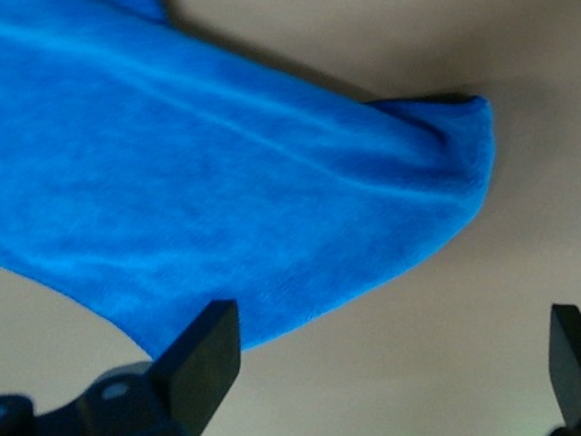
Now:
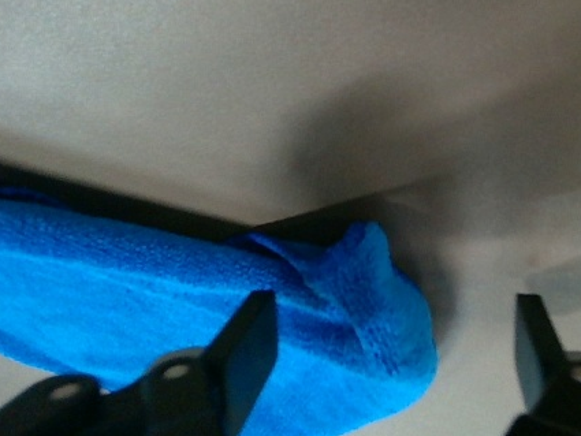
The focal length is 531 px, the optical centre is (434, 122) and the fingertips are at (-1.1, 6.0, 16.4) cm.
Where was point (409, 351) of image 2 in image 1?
[486, 169]
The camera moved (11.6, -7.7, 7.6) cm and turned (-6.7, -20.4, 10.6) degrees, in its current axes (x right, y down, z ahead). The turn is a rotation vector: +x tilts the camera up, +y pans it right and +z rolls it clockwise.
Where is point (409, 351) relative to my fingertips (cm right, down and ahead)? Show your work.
Match in image 1: (486, 169)
Lens distortion: small
With the camera's turn undone = (486, 169) rotated by (6.7, 20.4, -10.6) degrees = (694, 78)
Parallax in x = 694 - 409 = 285 px
Pixels from centre = 694 - 434 = 260 px
Depth = (focal length * move right - pixels from centre * move ahead) / parallax = (531 * 11.6 - 260 * 7.6) / 285 = (6159.6 - 1976) / 285 = 4183.6 / 285 = 14.7 cm
Right of the camera = (x - centre x) * depth / focal length = (409 - 434) * 14.7 / 531 = -0.7 cm
Down from the camera = (y - centre y) * depth / focal length = (351 - 122) * 14.7 / 531 = 6.3 cm
From the fingertips = (right, down, depth) - fingertips = (-0.7, 6.3, 14.7) - (-1.1, 6.0, 16.4) = (0.4, 0.3, -1.7) cm
Would closing now pinch that exact spot? yes
